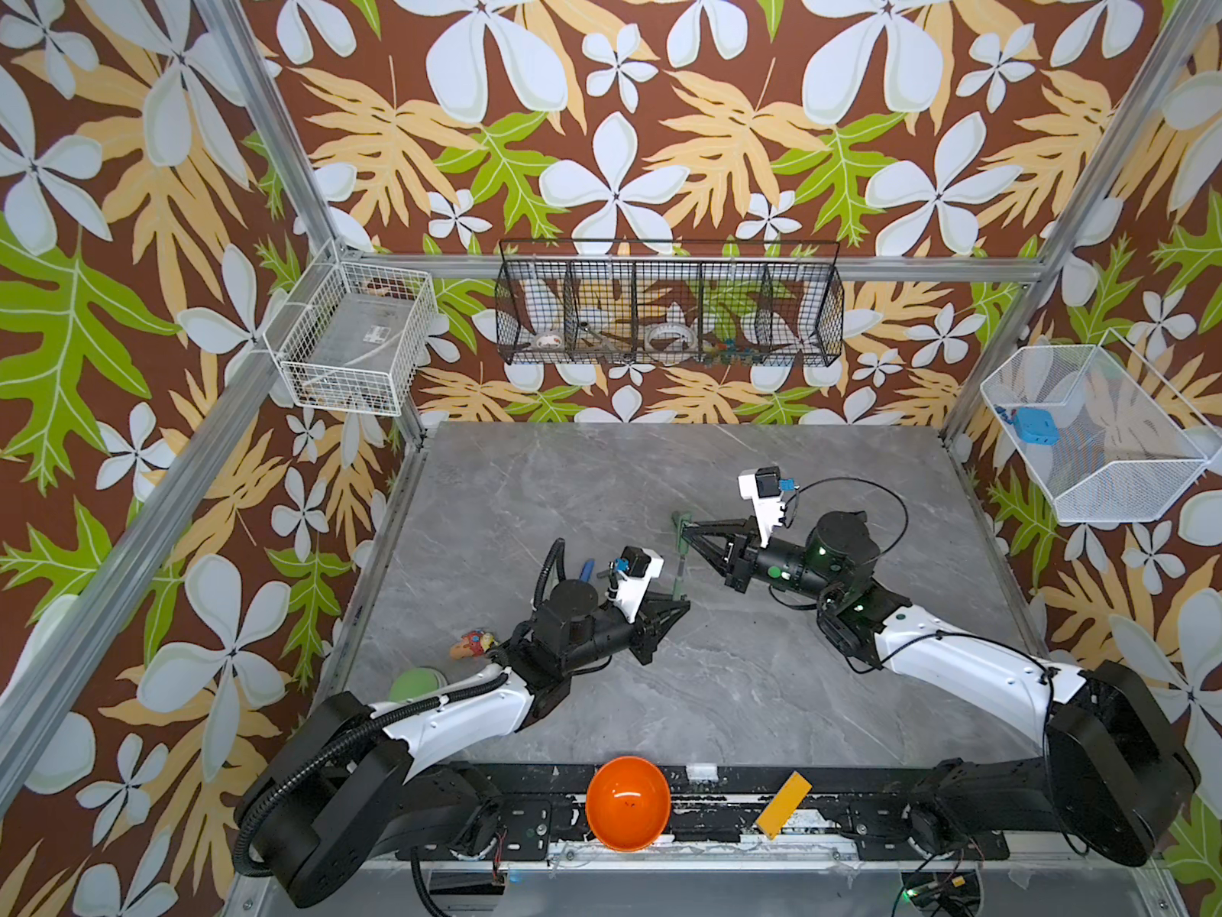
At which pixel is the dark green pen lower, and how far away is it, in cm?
(674, 596), 77.4 cm
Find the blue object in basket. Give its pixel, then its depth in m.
(1032, 425), 0.872 m
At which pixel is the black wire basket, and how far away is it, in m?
(597, 303), 1.014 m
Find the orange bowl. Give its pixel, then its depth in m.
(628, 799), 0.770 m
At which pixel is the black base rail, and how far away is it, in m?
(548, 813), 0.766 m
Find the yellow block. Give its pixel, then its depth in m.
(780, 811), 0.768 m
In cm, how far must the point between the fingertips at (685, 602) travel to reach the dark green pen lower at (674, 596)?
3.2
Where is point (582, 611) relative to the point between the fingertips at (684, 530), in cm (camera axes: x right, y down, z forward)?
-12.1, 8.5, -9.3
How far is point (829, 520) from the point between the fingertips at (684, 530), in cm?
19.0
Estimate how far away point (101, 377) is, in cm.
54.9
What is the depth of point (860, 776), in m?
0.82
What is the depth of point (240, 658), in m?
0.74
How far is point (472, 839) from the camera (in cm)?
65.9
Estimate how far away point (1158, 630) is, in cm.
74.0
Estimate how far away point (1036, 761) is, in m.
0.54
